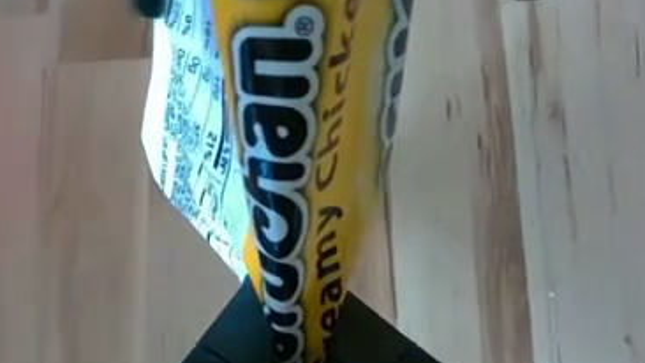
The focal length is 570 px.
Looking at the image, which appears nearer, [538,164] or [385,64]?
[385,64]

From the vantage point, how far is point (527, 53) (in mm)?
219

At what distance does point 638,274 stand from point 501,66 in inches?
3.31

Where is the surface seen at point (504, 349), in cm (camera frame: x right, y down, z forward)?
(5.9, 5.6, 19.6)

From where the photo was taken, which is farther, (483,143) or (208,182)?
(483,143)

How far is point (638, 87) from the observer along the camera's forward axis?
0.713ft

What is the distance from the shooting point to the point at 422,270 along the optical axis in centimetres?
20.1

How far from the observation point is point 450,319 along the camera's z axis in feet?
0.65

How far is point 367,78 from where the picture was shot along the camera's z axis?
62mm

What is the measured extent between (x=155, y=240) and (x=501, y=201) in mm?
122

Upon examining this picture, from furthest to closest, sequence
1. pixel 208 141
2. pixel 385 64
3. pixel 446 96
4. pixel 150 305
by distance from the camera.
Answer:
pixel 446 96
pixel 150 305
pixel 208 141
pixel 385 64

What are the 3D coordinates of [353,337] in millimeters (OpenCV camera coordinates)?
(4, 21, 79)

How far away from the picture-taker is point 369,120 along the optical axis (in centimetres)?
6.6

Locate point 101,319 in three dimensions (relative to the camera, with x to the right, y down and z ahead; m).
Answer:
(-0.078, 0.049, 0.193)

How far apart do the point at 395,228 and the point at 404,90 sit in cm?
5.0

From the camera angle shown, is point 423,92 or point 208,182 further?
point 423,92

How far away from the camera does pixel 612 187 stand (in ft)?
0.69

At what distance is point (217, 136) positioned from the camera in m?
0.09

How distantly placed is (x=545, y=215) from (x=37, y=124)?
187 millimetres

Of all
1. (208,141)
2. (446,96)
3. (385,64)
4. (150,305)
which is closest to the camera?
(385,64)

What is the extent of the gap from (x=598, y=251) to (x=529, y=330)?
0.04 metres

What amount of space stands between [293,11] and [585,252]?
180 millimetres

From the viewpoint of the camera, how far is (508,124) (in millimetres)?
213
